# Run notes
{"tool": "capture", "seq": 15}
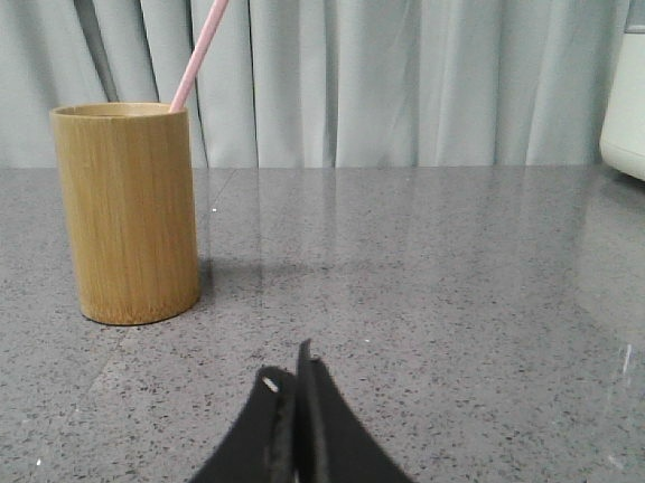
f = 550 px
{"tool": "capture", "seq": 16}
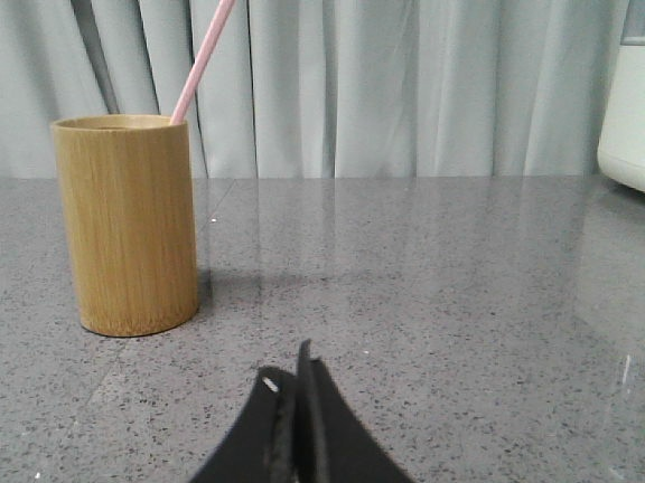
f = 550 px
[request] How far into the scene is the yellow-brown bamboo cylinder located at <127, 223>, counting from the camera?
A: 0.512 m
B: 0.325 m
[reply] B
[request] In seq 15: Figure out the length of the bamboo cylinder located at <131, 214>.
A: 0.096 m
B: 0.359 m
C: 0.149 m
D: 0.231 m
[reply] C
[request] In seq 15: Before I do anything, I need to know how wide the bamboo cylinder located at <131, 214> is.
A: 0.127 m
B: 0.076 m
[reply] B
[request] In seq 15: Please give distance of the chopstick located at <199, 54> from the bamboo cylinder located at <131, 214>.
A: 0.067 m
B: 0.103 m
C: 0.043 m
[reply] B
